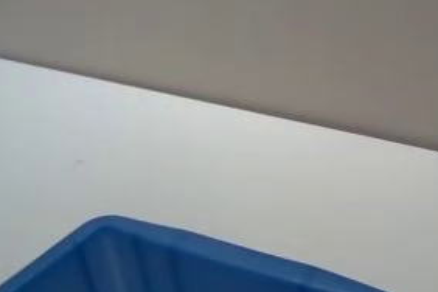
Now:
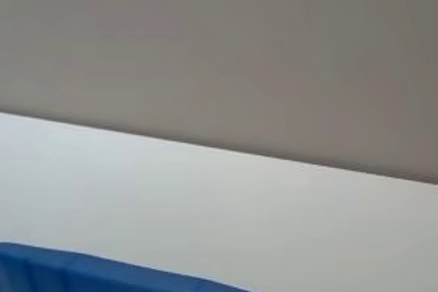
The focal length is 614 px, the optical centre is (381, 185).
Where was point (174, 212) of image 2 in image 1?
[270, 189]
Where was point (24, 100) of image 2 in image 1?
[122, 69]
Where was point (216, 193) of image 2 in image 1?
[311, 172]
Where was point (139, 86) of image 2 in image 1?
[235, 58]
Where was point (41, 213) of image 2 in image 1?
[139, 184]
